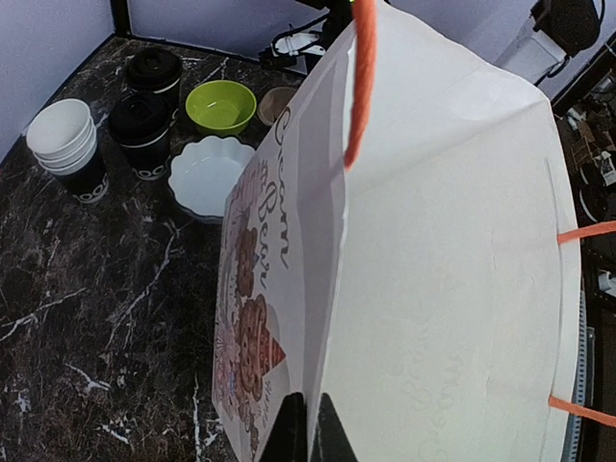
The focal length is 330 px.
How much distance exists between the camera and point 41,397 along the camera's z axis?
301 mm

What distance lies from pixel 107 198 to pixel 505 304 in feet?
1.664

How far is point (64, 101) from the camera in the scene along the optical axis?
323 mm

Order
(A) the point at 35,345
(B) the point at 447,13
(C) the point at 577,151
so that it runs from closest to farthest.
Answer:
(A) the point at 35,345 → (B) the point at 447,13 → (C) the point at 577,151

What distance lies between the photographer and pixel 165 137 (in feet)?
1.301

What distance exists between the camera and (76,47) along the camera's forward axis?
1.703ft

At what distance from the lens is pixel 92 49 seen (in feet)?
1.884

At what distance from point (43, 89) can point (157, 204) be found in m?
0.392

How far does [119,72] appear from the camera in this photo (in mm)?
541

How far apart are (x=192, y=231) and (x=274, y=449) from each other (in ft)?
1.341

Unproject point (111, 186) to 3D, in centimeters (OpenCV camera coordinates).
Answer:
(-28.7, -7.0, 44.3)

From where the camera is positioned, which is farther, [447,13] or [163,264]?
[447,13]

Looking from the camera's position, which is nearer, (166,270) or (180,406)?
(180,406)

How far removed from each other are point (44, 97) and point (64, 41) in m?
0.123

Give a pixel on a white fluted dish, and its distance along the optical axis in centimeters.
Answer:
(204,176), 46.8 centimeters

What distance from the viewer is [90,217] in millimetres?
416

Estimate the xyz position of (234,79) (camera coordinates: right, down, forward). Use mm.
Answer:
(-126, -294, 581)

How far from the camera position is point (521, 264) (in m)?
0.221
